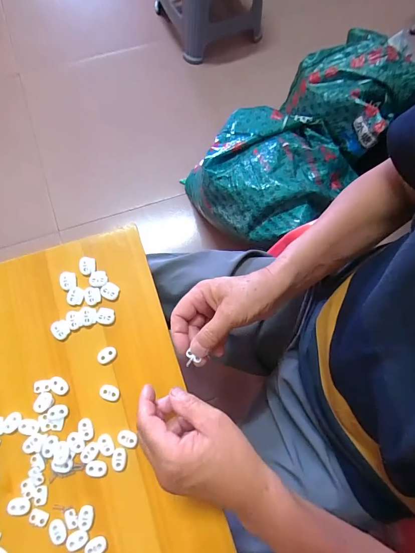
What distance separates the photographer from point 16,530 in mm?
333

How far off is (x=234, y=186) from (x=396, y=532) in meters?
0.640

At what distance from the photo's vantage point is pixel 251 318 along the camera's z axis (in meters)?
0.332

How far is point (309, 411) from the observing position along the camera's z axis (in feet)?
1.452

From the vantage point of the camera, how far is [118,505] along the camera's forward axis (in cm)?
34.2

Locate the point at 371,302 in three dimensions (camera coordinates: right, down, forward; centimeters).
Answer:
(16.2, 2.6, 30.7)

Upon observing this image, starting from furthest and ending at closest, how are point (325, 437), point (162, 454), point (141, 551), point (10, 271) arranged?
point (325, 437), point (10, 271), point (141, 551), point (162, 454)

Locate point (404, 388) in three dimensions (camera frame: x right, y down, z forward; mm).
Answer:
(172, 98, 271)

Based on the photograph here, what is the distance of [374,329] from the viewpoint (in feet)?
0.992

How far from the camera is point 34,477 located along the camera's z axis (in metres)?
0.343

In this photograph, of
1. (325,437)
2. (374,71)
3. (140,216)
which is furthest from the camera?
(140,216)

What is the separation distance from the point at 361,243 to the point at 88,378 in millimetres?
364

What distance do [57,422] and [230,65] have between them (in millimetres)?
1297

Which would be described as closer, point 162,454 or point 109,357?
point 162,454

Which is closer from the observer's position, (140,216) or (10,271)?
(10,271)

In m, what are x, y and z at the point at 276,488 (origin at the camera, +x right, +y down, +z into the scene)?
(0.060, 0.186, 0.273)

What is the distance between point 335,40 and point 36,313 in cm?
170.3

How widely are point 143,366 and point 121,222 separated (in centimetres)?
69.5

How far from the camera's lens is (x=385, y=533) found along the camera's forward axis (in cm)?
38.8

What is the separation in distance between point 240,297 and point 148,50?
115.4 centimetres

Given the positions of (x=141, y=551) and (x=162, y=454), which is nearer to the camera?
(x=162, y=454)

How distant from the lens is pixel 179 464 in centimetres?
26.7

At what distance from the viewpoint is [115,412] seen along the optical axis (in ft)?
1.181
